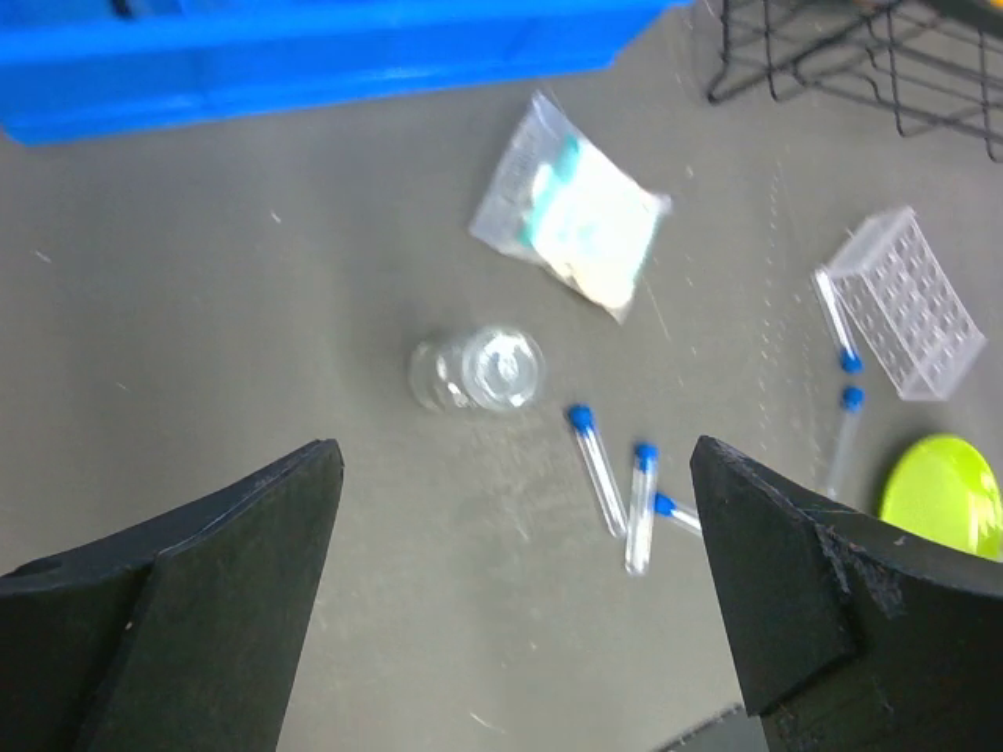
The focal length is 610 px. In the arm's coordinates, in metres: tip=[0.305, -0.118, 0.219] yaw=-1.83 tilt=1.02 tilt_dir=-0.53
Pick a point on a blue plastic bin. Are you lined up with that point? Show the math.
Blue plastic bin: pixel (88, 66)
Spot straight below the gripper: (371, 443)
Error right in the image ≈ -0.124 m
Error up in the image ≈ 0.145 m
Image right, in the arm's axes = (cos(yaw), sin(yaw)) = (cos(-1.83), sin(-1.83)) = (-0.256, -0.967)
Image up, in the arm's axes = (-sin(yaw), cos(yaw)) = (0.967, -0.256)
Move = error right × image right + error up × image up = -0.124 × (-0.256, -0.967) + 0.145 × (0.967, -0.256) = (0.172, 0.083) m
New position = tip + move = (0.305, -0.118) + (0.172, 0.083) = (0.477, -0.035) m
Distance to move = √(0.172² + 0.083²) = 0.191 m
Lined up (within 0.02 m)? 0.191 ≥ 0.02, so no
